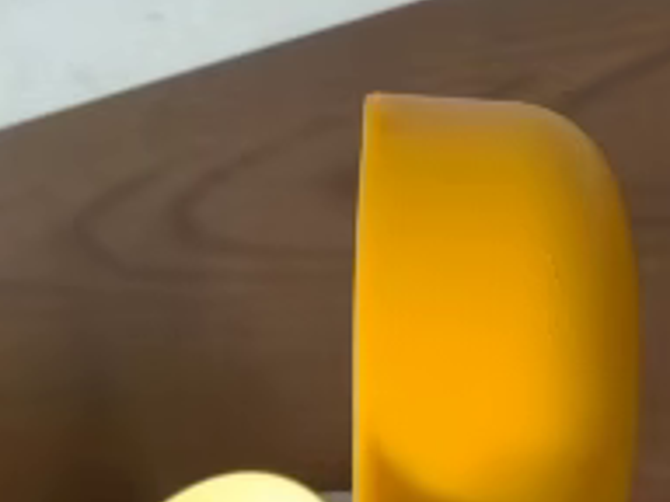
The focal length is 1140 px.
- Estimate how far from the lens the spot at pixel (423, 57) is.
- 21.0 in
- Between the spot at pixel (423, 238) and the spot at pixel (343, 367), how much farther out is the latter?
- 13.7 in
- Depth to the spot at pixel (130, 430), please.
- 20.7 in
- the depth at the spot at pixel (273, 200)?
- 21.7 in
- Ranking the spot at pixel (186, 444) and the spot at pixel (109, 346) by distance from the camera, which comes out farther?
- the spot at pixel (109, 346)
